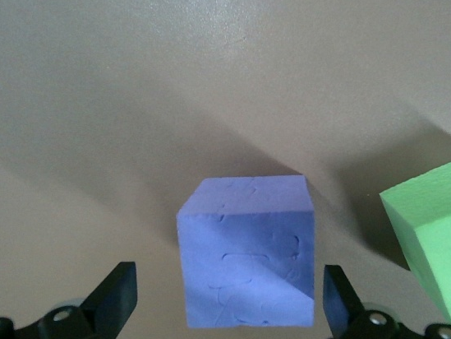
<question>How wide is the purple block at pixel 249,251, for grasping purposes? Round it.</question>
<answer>6 cm.</answer>
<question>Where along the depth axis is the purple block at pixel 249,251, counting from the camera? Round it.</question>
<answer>14 cm.</answer>
